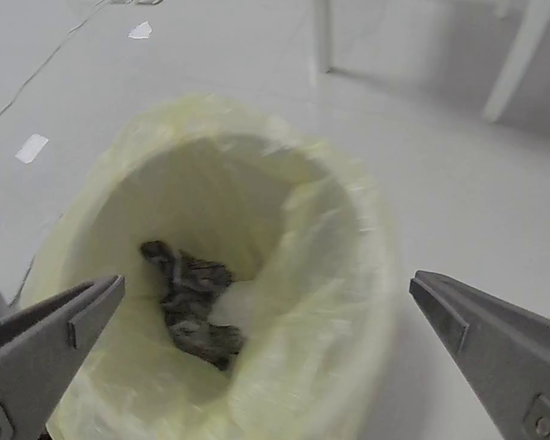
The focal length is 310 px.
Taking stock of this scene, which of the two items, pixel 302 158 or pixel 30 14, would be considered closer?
pixel 302 158

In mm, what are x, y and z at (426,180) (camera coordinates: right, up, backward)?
(228, 50, -443)

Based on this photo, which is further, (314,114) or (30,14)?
(30,14)

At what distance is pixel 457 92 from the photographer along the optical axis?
48.9 centimetres

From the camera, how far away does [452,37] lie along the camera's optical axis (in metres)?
0.542

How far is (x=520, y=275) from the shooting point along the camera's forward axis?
0.368 metres

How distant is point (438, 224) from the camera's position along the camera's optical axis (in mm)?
417

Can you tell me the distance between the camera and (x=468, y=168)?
0.436 m

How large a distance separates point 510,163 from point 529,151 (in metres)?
0.050

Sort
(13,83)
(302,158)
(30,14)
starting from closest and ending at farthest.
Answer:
(302,158) < (13,83) < (30,14)

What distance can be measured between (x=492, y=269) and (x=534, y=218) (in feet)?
0.351

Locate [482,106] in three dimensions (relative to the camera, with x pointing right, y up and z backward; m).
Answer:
(0.375, 0.178, -0.468)

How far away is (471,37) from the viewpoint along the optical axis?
0.535m

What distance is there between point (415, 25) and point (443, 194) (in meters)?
0.428

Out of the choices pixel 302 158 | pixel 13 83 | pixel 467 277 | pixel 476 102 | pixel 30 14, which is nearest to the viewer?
pixel 302 158

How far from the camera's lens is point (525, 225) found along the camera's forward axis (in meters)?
0.387

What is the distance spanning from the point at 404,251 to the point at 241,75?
460mm

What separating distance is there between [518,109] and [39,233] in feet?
3.008

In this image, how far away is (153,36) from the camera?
71.4cm

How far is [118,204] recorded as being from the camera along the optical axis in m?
0.211

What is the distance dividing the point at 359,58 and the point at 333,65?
0.193 feet

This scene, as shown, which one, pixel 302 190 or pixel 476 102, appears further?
pixel 476 102

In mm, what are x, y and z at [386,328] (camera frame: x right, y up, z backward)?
(60, -62, -170)
